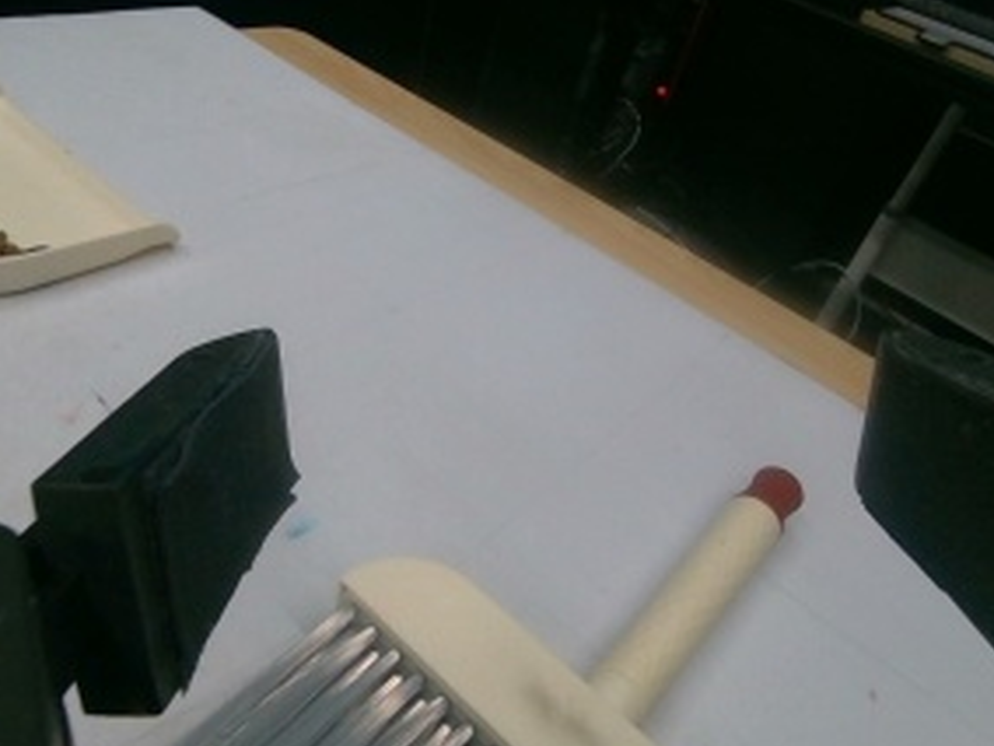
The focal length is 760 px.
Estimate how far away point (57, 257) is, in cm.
31.8
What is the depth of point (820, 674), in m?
0.267
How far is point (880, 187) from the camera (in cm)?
157.0
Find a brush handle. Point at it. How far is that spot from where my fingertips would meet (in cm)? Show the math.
Where the fingertips would meet: pixel (573, 394), depth ≈ 11.2 cm
Brush handle: pixel (642, 667), depth ≈ 23.4 cm
Ahead = object depth - fingertip depth = 23.4 - 11.2 = 12.2 cm
Right of the fingertips ≈ 3.1 cm
Down from the fingertips ≈ 9.1 cm
Distance = √(ahead² + right² + down²) = √(12.2² + 3.1² + 9.1²) = 15.5 cm
